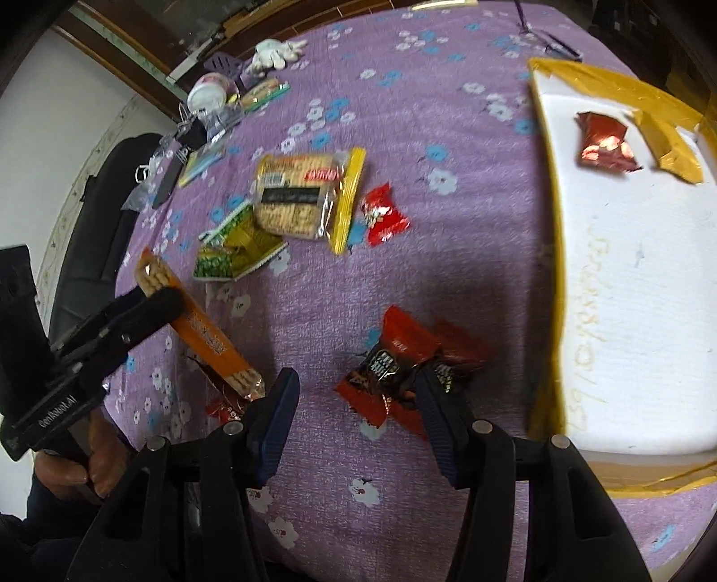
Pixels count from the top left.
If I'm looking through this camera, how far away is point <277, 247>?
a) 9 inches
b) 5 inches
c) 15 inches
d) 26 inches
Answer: a
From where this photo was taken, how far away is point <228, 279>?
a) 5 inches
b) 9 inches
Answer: b
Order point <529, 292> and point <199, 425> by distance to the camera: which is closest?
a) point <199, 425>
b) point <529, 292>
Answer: b
